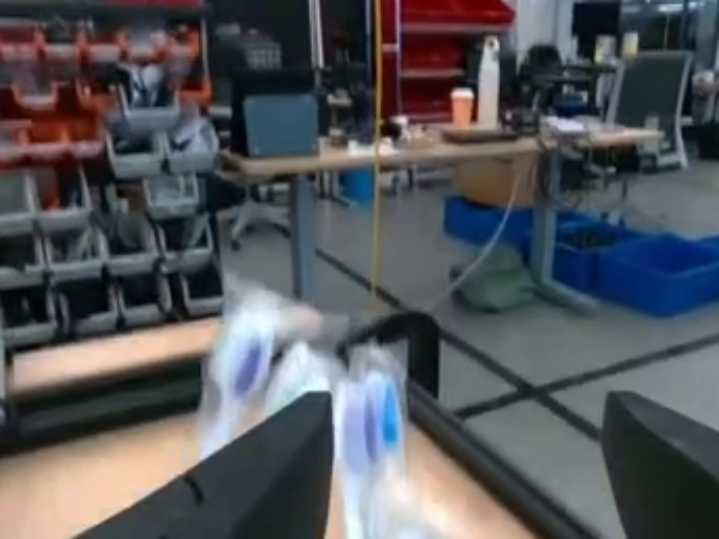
Question: How far off is point [283, 241] from whoever took this picture?
Answer: approx. 3.76 m

Question: What is the range offset of point [433, 220] behind the pouch at [356, 443]?
Answer: approx. 4.19 m

Question: what is distance of point [34, 107] to the camera
Answer: approx. 1.92 m

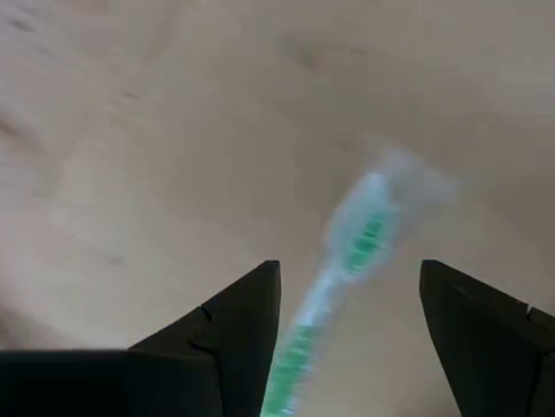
Question: How far off is the wooden bench at [116, 138] from whoever took this picture?
Answer: approx. 0.13 m

Question: what is distance of the green-handled toothbrush at [354, 250] to the camera
Answer: approx. 0.14 m

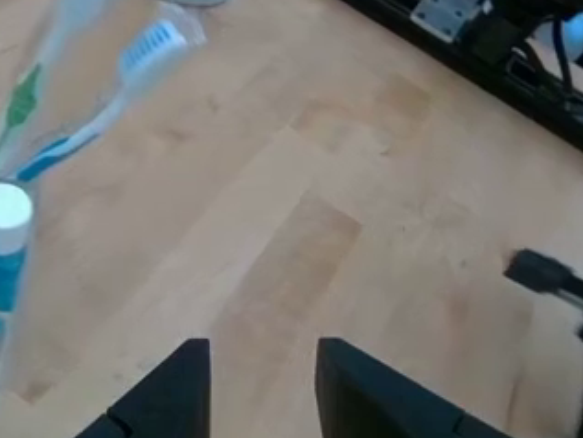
Question: How far off is point [377, 199] from whoever took this picture?
Answer: approx. 0.47 m

Question: what is distance of point [453, 319] to the camera
Answer: approx. 0.42 m

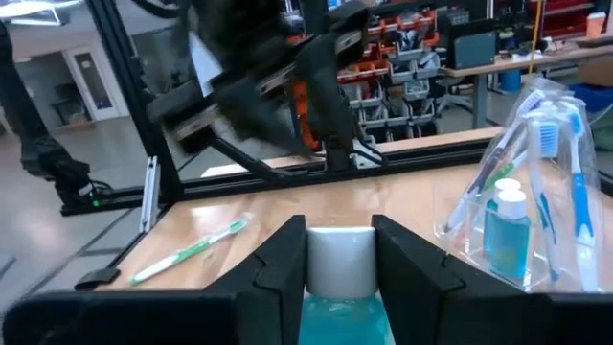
Question: How far off is the white cap at [341, 268] from whoever took this picture?
Answer: approx. 0.09 m

Question: what is distance of point [510, 199] to the camera
Answer: approx. 0.29 m

